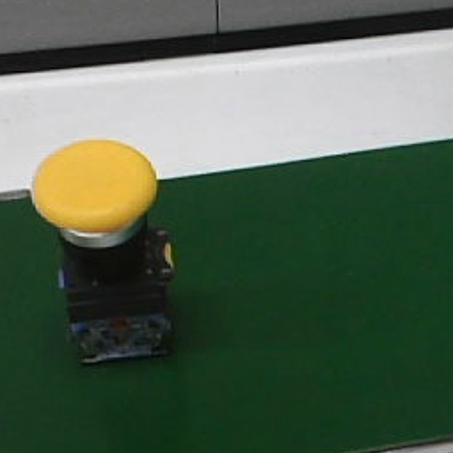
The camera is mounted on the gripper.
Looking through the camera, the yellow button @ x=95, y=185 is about 25.7 centimeters away.
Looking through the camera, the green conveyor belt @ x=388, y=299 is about 33.6 centimeters away.
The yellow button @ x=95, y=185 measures 3.6 centimeters across.
